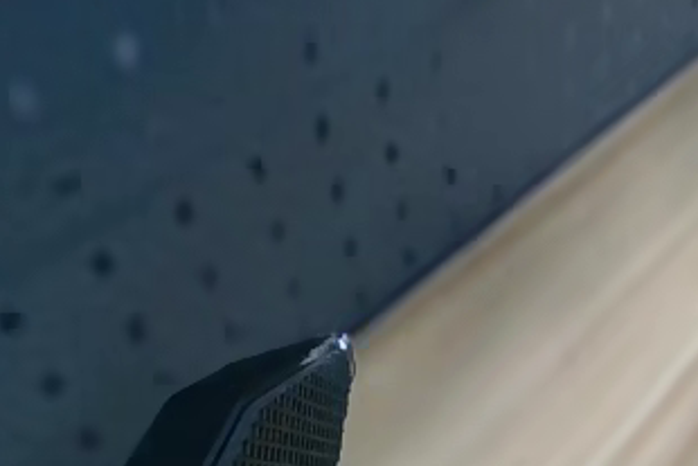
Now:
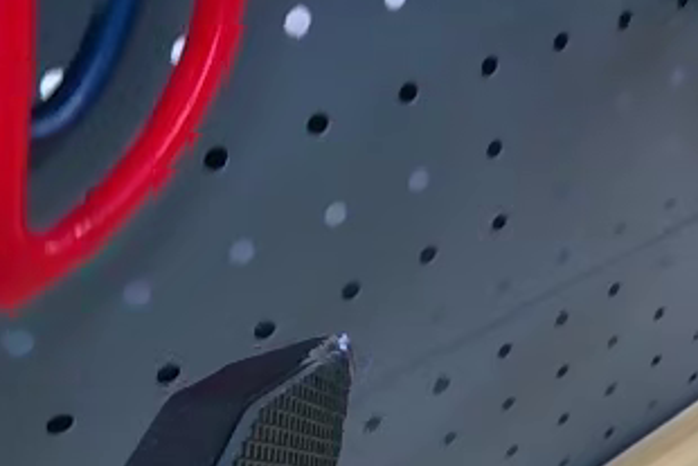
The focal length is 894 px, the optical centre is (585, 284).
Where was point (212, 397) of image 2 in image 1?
on the gripper
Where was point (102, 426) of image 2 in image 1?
out of view
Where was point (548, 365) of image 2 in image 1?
[320, 186]
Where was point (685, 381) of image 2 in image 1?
[487, 197]
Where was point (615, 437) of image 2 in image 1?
[418, 265]
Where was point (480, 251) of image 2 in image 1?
[201, 44]
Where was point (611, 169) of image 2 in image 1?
out of view
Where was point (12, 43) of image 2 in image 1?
out of view
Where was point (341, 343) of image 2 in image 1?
on the gripper
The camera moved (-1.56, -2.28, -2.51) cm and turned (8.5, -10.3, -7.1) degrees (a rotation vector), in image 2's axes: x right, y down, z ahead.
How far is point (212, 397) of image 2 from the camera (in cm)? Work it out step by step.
Match in image 1: it moves with the camera, so can't triangulate
Estimated depth ≈ 8.0 cm
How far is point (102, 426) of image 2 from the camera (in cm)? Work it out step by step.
Match in image 1: out of view, so can't triangulate
Estimated depth ≈ 19.5 cm
